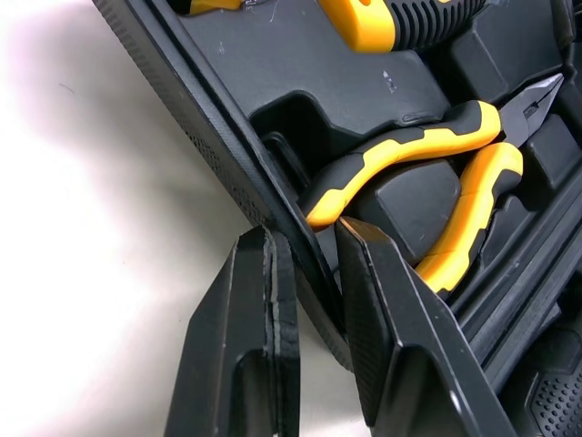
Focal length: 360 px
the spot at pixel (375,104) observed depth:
4.6 in
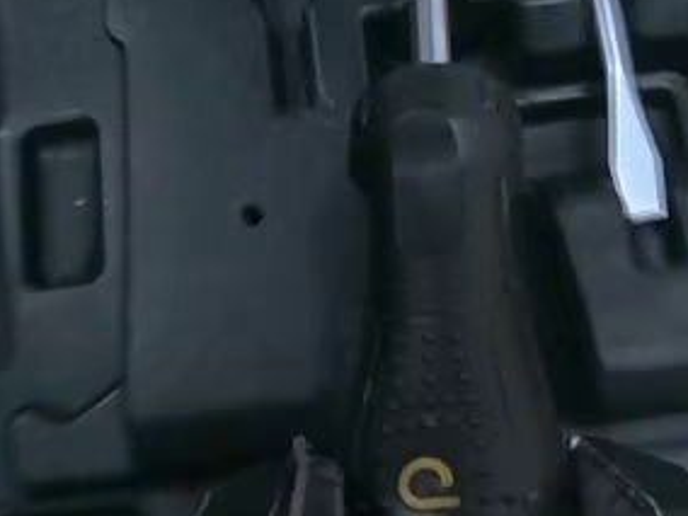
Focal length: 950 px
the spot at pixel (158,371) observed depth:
5.7 in
